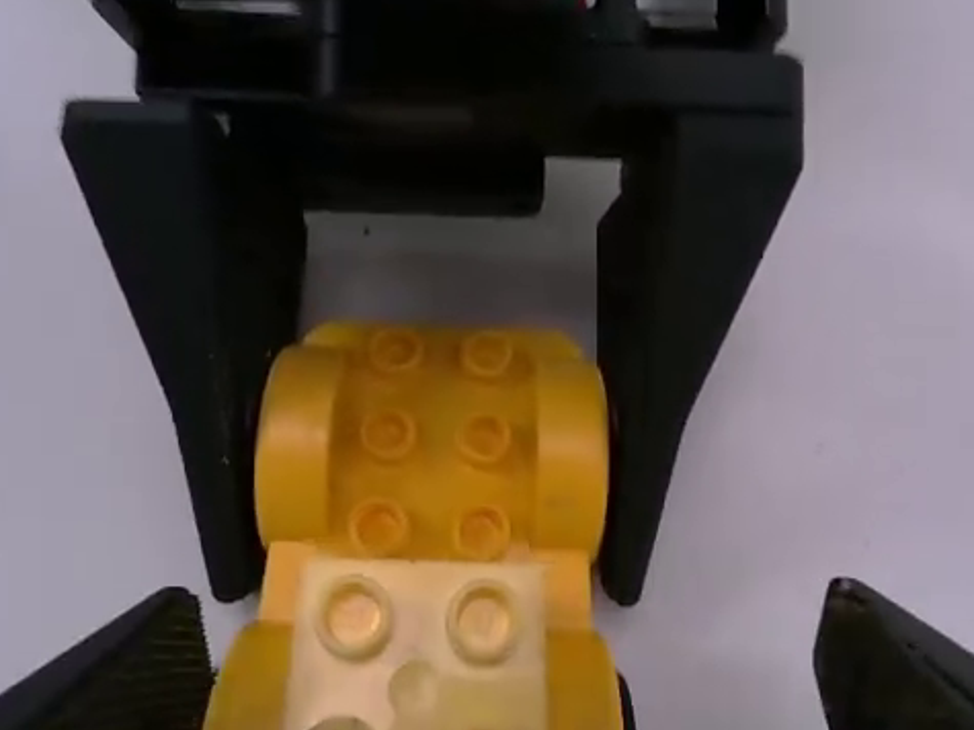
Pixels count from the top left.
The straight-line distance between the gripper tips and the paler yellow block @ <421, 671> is 1.2 cm.
